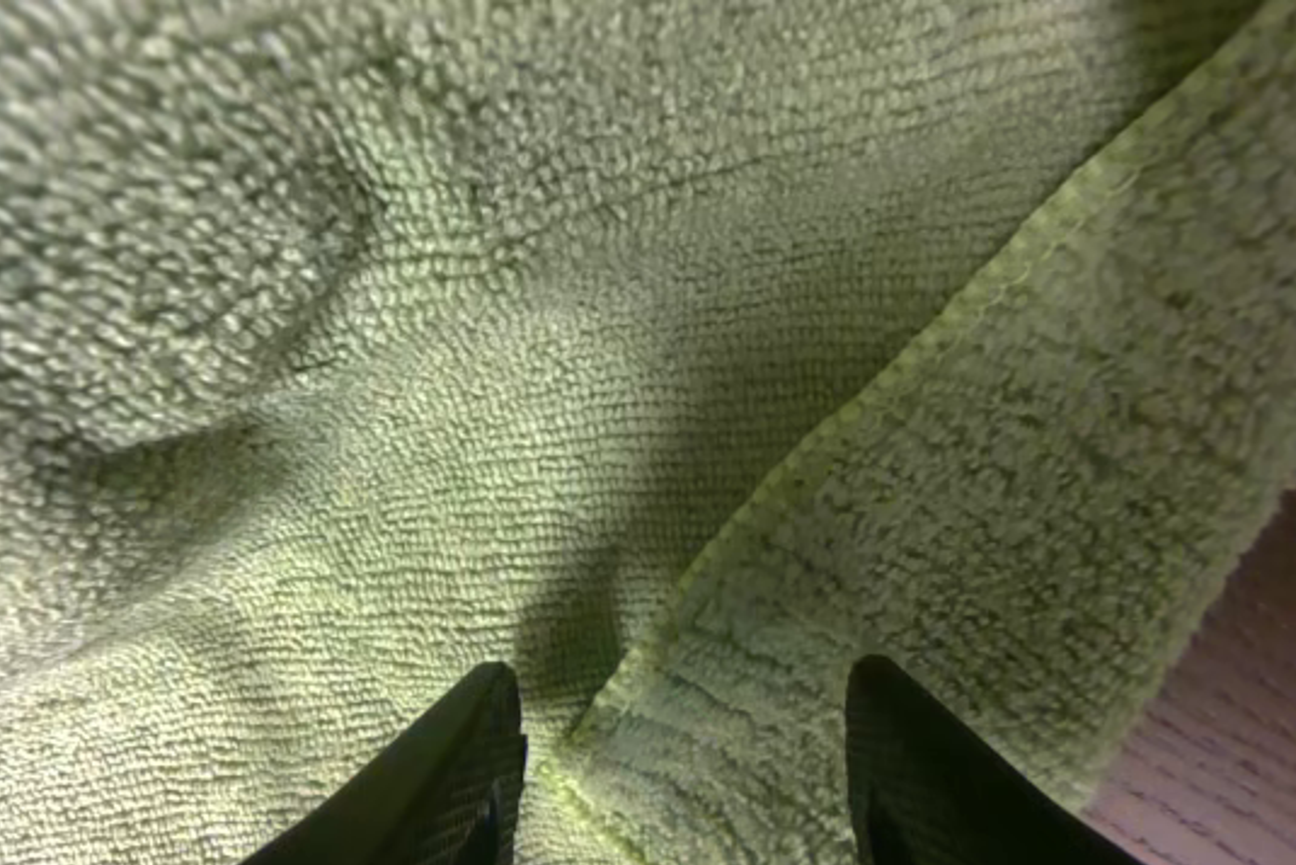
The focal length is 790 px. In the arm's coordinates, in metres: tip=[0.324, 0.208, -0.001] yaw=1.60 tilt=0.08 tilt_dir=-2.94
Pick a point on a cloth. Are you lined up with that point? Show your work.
Cloth: at (342, 459)
Spot straight below the gripper: (669, 710)
Gap right in the image ≈ -0.035 m
Gap up in the image ≈ 0.033 m
Image right, in the arm's axes = (cos(yaw), sin(yaw)) = (cos(1.60), sin(1.60)) = (-0.029, 1.000)
Image up, in the arm's axes = (-sin(yaw), cos(yaw)) = (-1.000, -0.029)
Move = gap right × image right + gap up × image up = -0.035 × (-0.029, 1.000) + 0.033 × (-1.000, -0.029) = (-0.032, -0.036) m
New position = tip + move = (0.324, 0.208) + (-0.032, -0.036) = (0.292, 0.172) m
Distance to move = √((-0.032)² + (-0.036)²) = 0.048 m
Lined up (within 0.02 m)? 0.048 ≥ 0.02, so no
